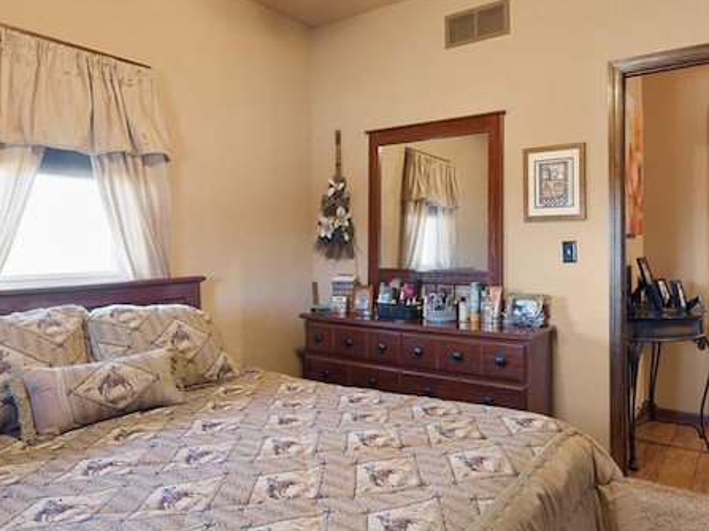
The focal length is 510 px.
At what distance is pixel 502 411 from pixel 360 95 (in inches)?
101

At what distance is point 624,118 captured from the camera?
2740mm

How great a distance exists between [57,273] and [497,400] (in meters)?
2.30

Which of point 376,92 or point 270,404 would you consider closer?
point 270,404

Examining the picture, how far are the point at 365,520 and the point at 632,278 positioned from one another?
10.3 ft

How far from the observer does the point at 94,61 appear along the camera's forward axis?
8.39ft

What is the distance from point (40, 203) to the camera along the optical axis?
2503mm

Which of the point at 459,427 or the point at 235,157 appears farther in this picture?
the point at 235,157

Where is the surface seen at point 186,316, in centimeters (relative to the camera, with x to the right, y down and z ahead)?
(-79, 24, 245)

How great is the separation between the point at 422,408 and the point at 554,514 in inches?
26.3

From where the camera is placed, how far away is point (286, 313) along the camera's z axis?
12.2 feet

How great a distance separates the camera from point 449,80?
328 cm

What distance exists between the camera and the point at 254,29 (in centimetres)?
345

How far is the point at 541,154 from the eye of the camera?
9.65 ft

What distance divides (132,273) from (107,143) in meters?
0.67

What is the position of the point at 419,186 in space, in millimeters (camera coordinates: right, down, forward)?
(445, -541, 3469)

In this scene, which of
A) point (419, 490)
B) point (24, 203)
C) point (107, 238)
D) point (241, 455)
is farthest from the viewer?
point (107, 238)

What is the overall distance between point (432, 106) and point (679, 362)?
257 centimetres

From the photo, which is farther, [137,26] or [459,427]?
[137,26]

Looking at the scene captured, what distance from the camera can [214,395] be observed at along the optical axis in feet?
7.30

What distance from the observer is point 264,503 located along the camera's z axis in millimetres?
1267

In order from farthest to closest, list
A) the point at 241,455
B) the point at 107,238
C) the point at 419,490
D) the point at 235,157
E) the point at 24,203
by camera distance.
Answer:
the point at 235,157, the point at 107,238, the point at 24,203, the point at 241,455, the point at 419,490

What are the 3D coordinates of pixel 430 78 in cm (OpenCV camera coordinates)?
(51, -124, 336)
